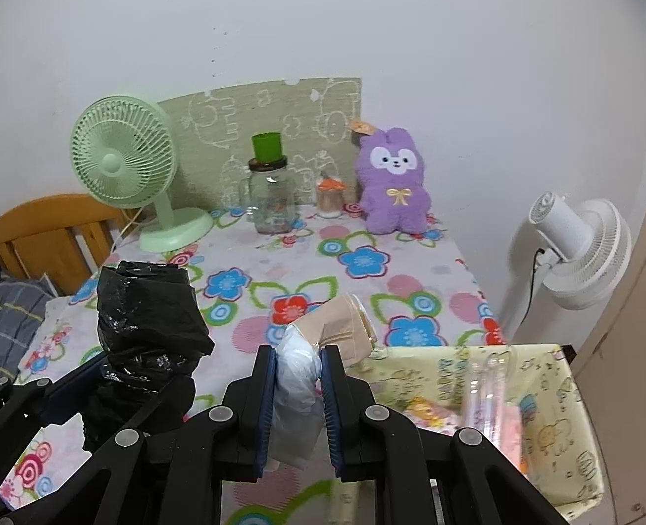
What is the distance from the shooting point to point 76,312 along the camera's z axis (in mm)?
396

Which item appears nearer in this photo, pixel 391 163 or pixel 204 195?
pixel 391 163

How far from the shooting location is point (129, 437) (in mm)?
58

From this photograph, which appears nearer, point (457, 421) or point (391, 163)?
point (457, 421)

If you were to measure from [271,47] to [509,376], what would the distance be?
0.647m

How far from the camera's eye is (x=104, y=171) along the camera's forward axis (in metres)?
0.392

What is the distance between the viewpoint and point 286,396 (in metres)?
0.103

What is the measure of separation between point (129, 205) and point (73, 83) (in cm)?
43.8

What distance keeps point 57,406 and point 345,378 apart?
0.121 metres

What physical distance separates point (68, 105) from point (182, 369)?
0.834 meters

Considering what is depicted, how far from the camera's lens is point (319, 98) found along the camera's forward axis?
55.8cm

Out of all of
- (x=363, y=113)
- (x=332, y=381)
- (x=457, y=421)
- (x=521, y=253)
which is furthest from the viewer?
(x=521, y=253)

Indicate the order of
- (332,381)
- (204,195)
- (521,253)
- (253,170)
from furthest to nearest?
(521,253) > (204,195) > (253,170) > (332,381)

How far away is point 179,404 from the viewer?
0.106 meters

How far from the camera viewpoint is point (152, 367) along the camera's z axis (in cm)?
10.7

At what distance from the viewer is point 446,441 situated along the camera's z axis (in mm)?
69

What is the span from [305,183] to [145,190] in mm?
342

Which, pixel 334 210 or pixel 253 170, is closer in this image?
pixel 253 170

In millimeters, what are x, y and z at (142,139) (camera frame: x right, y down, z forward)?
(-276, -197, 388)

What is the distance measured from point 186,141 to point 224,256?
12.07 inches

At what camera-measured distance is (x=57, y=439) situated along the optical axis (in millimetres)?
208

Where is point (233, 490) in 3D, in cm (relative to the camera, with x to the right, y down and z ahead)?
(-7.4, 19.9, 20.5)

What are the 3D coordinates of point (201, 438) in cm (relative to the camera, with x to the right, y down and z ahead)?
(-3.0, 4.4, 6.2)
